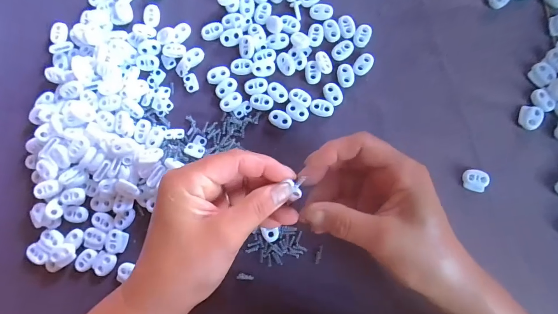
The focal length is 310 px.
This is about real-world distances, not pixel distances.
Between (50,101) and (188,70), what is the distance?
145 millimetres

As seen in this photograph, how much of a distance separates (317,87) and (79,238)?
26.8cm

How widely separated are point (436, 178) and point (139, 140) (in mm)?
303

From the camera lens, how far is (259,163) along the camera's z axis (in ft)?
0.710

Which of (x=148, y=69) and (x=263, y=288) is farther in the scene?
(x=148, y=69)

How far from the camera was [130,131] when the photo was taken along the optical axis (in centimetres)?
30.0

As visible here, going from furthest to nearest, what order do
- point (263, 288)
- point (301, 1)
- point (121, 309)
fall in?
1. point (301, 1)
2. point (263, 288)
3. point (121, 309)

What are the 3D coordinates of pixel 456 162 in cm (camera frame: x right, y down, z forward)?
(17.8, 0.6, 31.2)

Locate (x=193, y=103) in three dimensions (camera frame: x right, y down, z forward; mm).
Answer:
(-85, -53, 310)

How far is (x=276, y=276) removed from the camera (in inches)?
11.25

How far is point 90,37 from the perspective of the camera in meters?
0.311

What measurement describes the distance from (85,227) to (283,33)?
269 millimetres

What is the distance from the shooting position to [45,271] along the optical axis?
29.7 cm

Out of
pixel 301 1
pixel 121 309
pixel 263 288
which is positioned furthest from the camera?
pixel 301 1

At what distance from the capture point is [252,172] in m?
0.216

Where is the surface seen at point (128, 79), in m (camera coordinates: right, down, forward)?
(-0.149, -0.077, 0.309)

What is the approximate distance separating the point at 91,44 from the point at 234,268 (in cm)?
26.1

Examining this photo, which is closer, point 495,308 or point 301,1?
point 495,308

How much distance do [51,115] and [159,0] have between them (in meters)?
0.157

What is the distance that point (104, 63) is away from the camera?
306 millimetres

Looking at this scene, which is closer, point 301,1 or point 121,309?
point 121,309

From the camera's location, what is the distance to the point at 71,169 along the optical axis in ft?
0.965

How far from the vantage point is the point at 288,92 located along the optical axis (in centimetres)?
30.2
